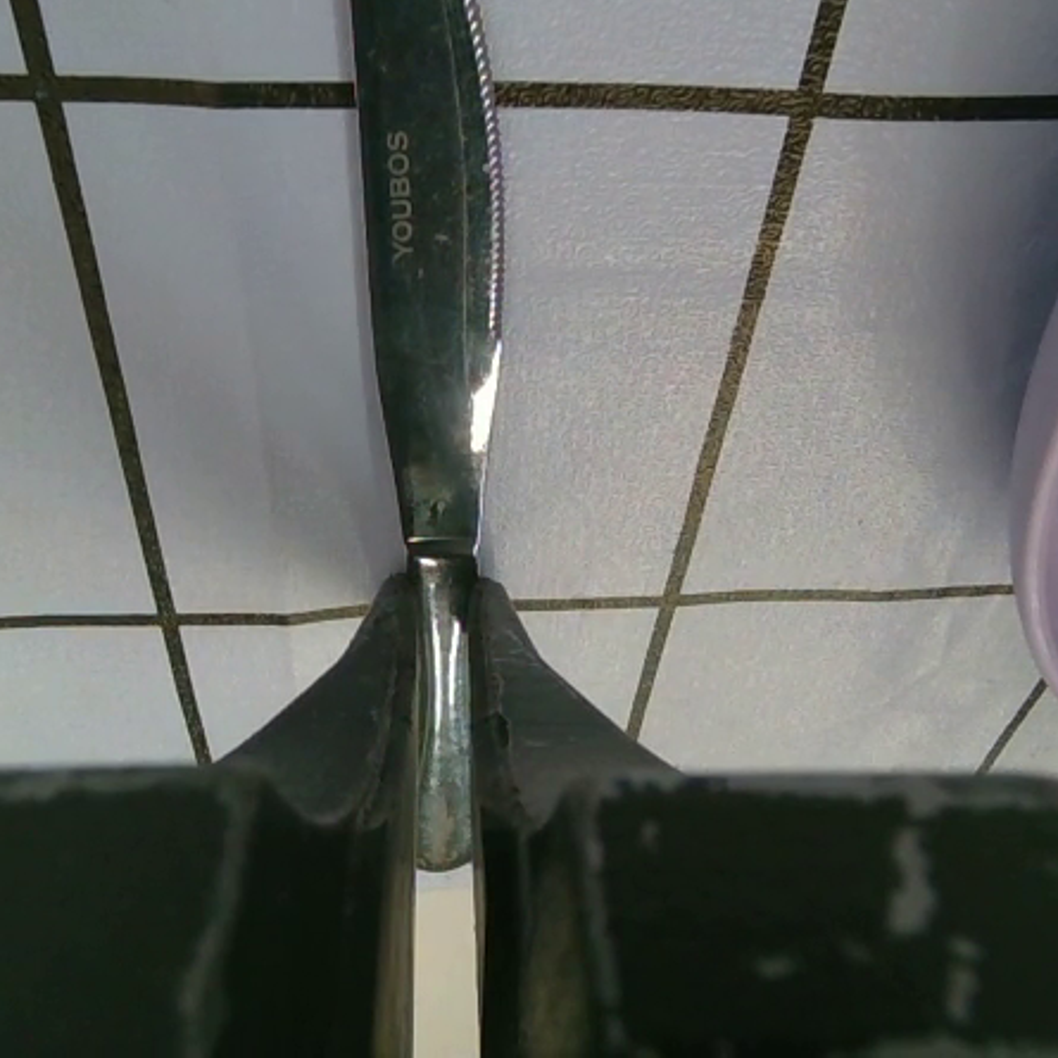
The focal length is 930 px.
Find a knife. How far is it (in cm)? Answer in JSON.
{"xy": [433, 200], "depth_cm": 10.5}
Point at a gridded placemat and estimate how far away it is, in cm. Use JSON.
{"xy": [41, 498], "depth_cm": 13.1}
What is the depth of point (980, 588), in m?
0.161
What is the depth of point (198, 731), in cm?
16.8
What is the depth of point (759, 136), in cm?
10.6
